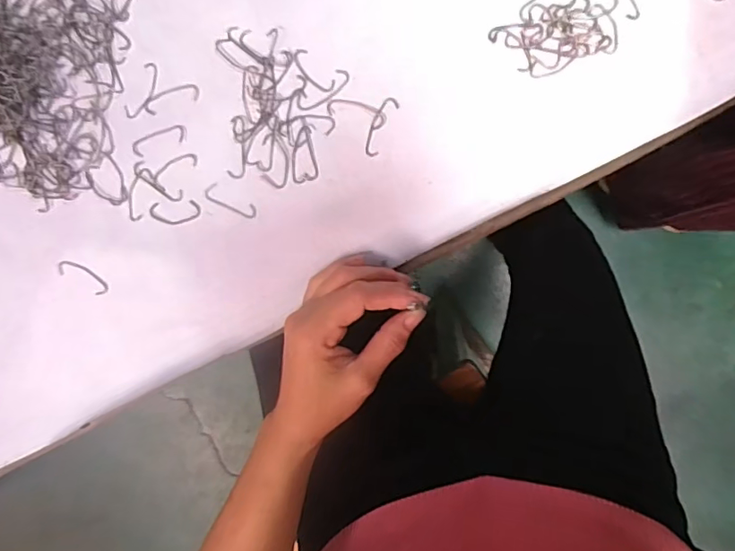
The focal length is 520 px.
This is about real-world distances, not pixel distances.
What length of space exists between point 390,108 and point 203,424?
1.096 meters

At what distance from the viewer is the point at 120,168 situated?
380 mm

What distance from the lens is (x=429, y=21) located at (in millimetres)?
346

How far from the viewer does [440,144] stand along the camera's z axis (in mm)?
347

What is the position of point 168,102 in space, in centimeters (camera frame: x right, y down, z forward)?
(-14.2, -12.4, 37.5)

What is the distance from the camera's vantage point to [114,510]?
133.0cm

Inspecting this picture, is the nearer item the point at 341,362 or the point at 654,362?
the point at 341,362

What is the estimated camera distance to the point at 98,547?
52.64 inches

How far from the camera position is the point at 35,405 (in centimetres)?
40.3

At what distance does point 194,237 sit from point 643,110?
1.024 feet

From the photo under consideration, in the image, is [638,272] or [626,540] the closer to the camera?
[626,540]

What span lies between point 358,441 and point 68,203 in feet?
1.044

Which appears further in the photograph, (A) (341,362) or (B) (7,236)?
(B) (7,236)

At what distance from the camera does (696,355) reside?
105.9 centimetres

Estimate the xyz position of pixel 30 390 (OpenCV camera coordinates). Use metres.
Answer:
(-0.258, 0.088, 0.402)

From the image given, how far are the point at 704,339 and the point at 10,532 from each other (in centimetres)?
168.6

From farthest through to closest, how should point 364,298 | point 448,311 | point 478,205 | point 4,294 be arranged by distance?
point 448,311
point 4,294
point 478,205
point 364,298

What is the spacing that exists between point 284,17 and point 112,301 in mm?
240

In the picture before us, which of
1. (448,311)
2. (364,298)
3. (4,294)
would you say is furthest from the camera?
(448,311)

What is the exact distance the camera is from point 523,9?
0.337m

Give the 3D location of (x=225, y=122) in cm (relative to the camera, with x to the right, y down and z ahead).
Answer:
(-10.0, -10.7, 36.6)

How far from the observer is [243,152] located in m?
0.368

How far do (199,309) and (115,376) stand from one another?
0.088 metres
